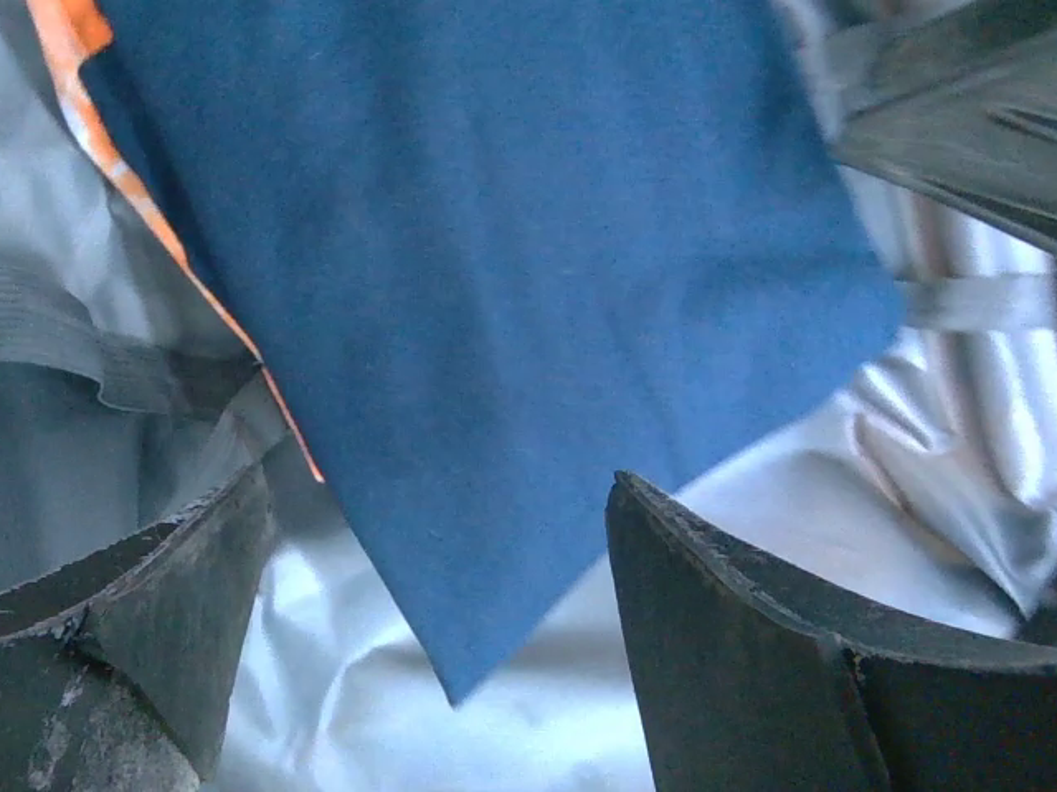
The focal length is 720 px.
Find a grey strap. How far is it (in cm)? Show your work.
Pixel: (1006, 304)
Edge pixels: (980, 278), (982, 331)
Size in pixels = √((982 − 980)² + (331 − 278)²) = 53 px
True size ≈ 2.2 cm
Distance = focal length × true size / size in pixels = 720 × 2.2 / 53 = 29.9 cm
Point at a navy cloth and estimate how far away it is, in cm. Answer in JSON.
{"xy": [501, 197], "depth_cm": 21.0}
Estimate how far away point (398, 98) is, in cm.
19.3
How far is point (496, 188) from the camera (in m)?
0.209
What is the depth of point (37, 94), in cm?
19.9
